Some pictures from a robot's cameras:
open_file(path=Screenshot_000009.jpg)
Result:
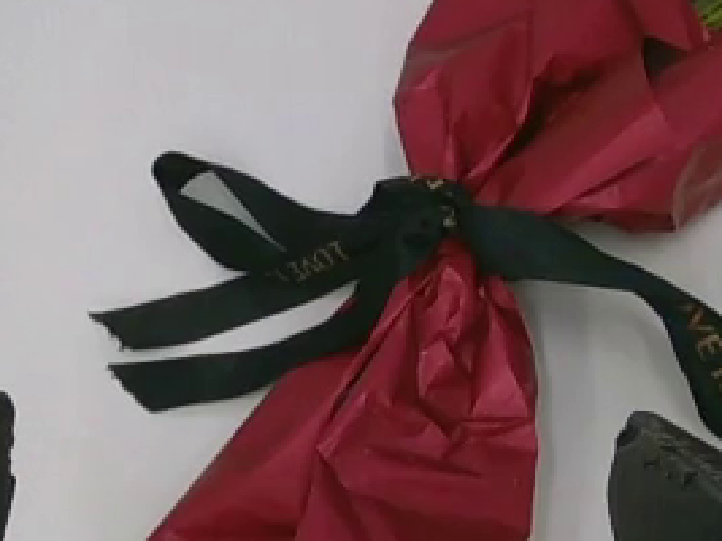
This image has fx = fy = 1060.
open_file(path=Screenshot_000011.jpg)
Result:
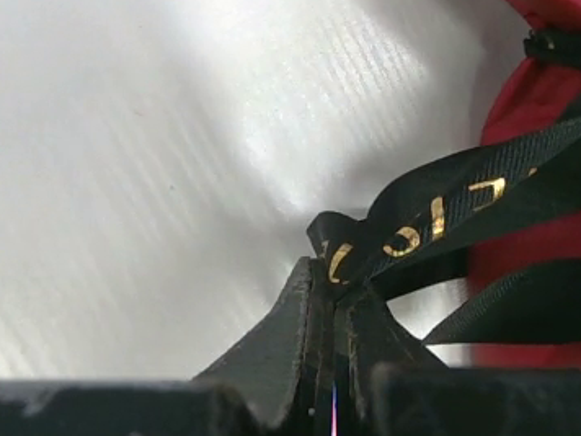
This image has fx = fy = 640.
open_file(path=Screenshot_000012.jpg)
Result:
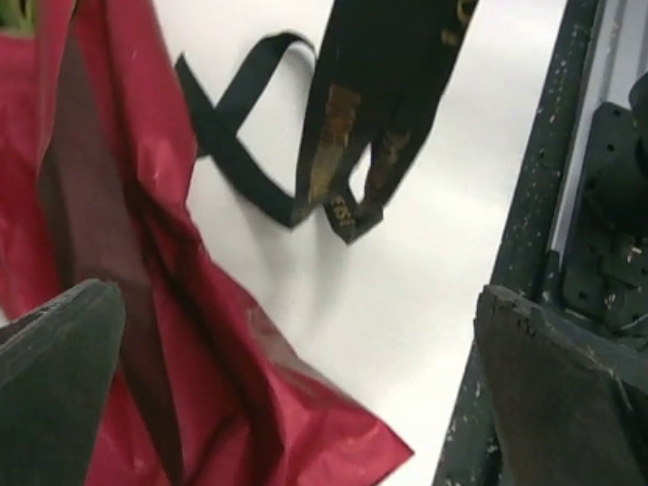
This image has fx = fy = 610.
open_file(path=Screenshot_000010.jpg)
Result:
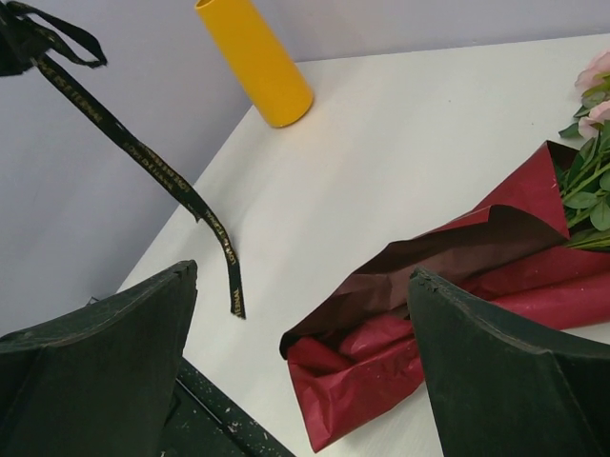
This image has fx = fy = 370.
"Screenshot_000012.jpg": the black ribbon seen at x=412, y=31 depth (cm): 23.3
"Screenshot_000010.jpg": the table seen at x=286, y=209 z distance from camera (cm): 66.3
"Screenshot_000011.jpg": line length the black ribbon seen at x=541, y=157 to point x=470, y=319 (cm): 4.8
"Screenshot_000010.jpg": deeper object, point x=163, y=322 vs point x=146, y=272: point x=146, y=272
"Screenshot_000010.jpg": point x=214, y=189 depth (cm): 80.7
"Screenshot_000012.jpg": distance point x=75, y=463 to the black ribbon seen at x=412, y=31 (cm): 18.8
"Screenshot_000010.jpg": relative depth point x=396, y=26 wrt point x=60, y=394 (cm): 64.0
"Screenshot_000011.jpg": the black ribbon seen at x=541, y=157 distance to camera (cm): 13.3
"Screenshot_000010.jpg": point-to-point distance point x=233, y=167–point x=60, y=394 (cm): 78.0
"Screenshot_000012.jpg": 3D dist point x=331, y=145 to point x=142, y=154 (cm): 11.9
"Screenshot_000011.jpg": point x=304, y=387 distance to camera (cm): 8.0
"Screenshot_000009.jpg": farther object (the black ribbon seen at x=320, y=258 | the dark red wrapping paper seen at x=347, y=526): black ribbon
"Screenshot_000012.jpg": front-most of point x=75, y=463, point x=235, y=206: point x=75, y=463
